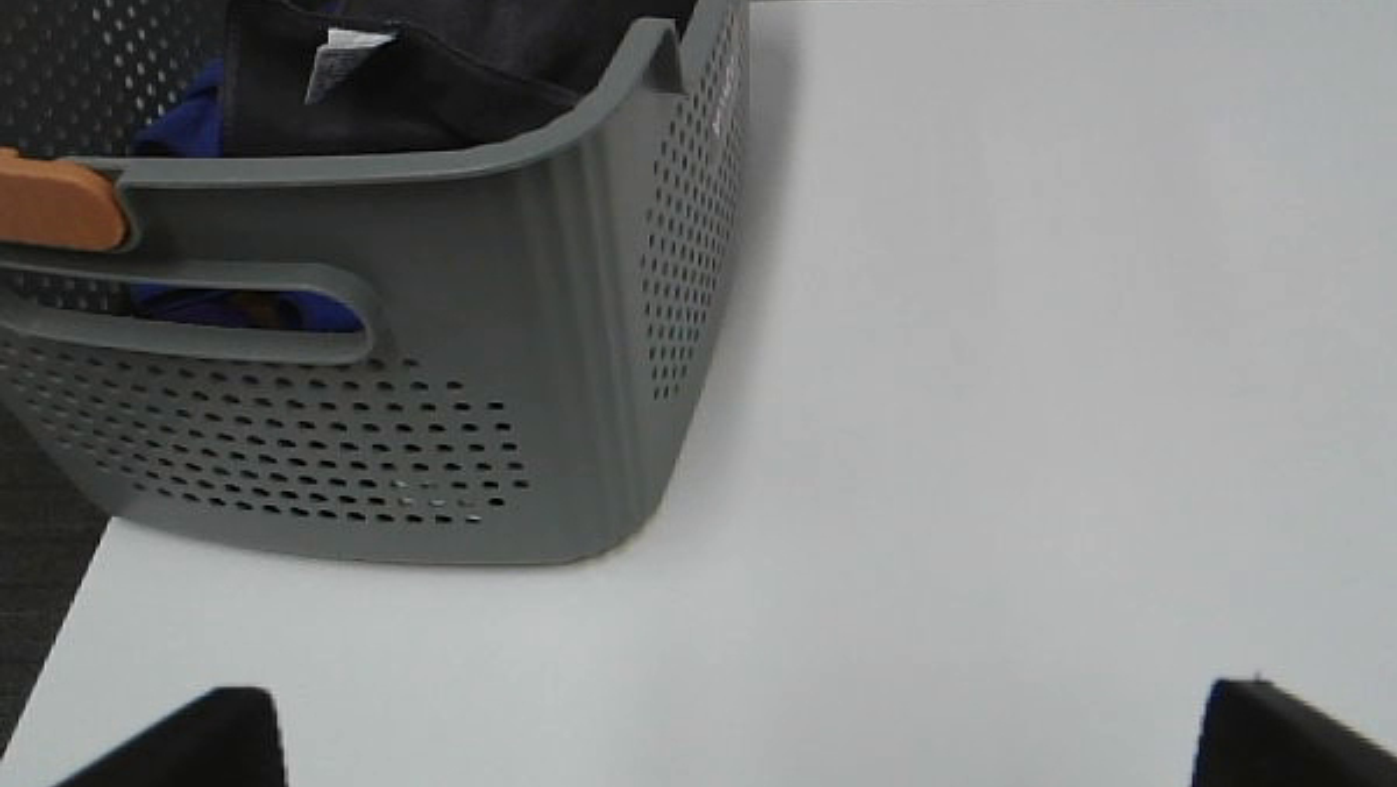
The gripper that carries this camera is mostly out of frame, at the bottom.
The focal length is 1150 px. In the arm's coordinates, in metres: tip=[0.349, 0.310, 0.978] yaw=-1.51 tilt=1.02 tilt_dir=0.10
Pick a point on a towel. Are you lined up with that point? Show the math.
Towel: at (469, 26)
Going straight down, the gripper lands: below the image
Offset right in the image: about -0.121 m
Offset up in the image: about 0.397 m
Image right, in the arm's axes = (cos(yaw), sin(yaw)) = (cos(-1.51), sin(-1.51)) = (0.061, -0.998)
Image up, in the arm's axes = (-sin(yaw), cos(yaw)) = (0.998, 0.061)
Move = offset right * image right + offset up * image up = -0.121 * (0.061, -0.998) + 0.397 * (0.998, 0.061) = (0.389, 0.145) m
Target = tip + move = (0.349, 0.310) + (0.389, 0.145) = (0.738, 0.455) m
Length of the move = sqrt(0.389^2 + 0.145^2) = 0.415 m
Lined up (within 0.02 m)? 0.415 >= 0.02, so no
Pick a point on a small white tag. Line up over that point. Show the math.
Small white tag: at (352, 52)
Going straight down, the gripper lands: below the image
Offset right in the image: about -0.148 m
Offset up in the image: about 0.332 m
Image right, in the arm's axes = (cos(yaw), sin(yaw)) = (cos(-1.51), sin(-1.51)) = (0.061, -0.998)
Image up, in the arm's axes = (-sin(yaw), cos(yaw)) = (0.998, 0.061)
Move = offset right * image right + offset up * image up = -0.148 * (0.061, -0.998) + 0.332 * (0.998, 0.061) = (0.322, 0.168) m
Target = tip + move = (0.349, 0.310) + (0.322, 0.168) = (0.671, 0.478) m
Length of the move = sqrt(0.322^2 + 0.168^2) = 0.363 m
Already lined up (within 0.02 m)? 0.363 >= 0.02, so no
